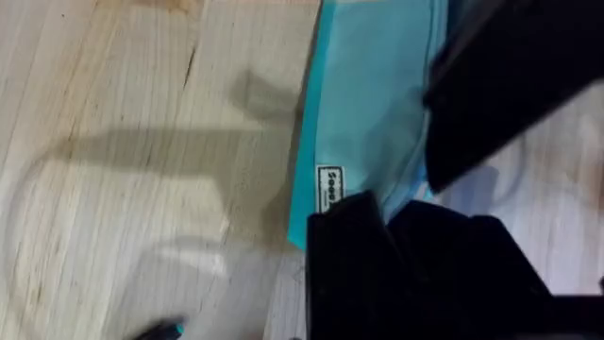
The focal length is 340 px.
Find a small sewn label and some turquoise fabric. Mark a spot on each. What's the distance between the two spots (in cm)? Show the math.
Small sewn label: at (329, 190), depth ~ 20.5 cm
Turquoise fabric: at (377, 105), depth ~ 19.8 cm
Offset across the image ~ 5.6 cm
Depth offset = 20.5 - 19.8 = 0.7 cm
Total distance = sqrt(offset across the image**2 + depth offset**2) = sqrt(5.6**2 + 0.7**2) = 5.6 cm
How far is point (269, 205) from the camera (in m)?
0.253
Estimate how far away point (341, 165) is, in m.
0.204
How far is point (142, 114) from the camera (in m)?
0.233
